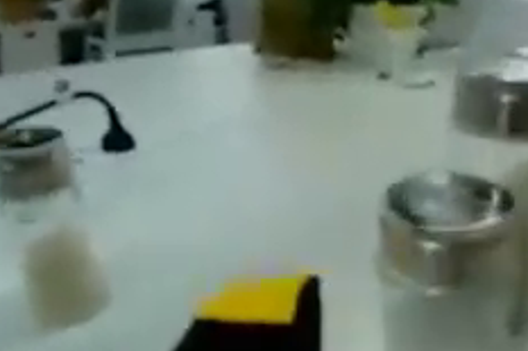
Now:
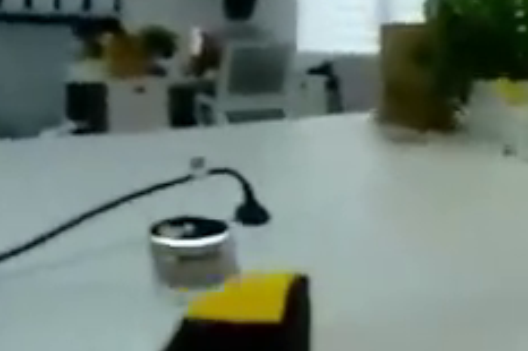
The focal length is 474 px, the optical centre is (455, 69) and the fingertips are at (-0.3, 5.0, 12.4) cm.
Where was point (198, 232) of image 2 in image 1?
[34, 140]
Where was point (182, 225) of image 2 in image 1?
[19, 133]
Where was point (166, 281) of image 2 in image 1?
[8, 196]
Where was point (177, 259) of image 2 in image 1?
[13, 168]
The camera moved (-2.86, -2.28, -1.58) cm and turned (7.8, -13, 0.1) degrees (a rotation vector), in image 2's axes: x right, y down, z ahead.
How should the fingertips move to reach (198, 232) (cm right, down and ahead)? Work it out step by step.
In image 1: (34, 140)
Lens distortion: too large to triangulate
Estimated depth ≈ 19.3 cm
Right of the camera ≈ -12.3 cm
Down from the camera ≈ 7.8 cm
From the fingertips = (right, down, depth) - fingertips = (-12.3, 7.8, 19.3) - (-0.3, 5.0, 12.4) = (-12.0, 2.8, 6.9) cm
If I closed now, would that point be between the fingertips? no
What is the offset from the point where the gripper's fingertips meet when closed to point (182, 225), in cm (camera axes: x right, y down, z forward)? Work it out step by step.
In image 1: (19, 133)
Lens distortion: too large to triangulate
Estimated depth ≈ 19.8 cm
Right of the camera ≈ -13.6 cm
Down from the camera ≈ 7.7 cm
From the fingertips = (right, down, depth) - fingertips = (-13.6, 7.7, 19.8) - (-0.3, 5.0, 12.4) = (-13.3, 2.7, 7.4) cm
If I closed now, would that point be between the fingertips? no
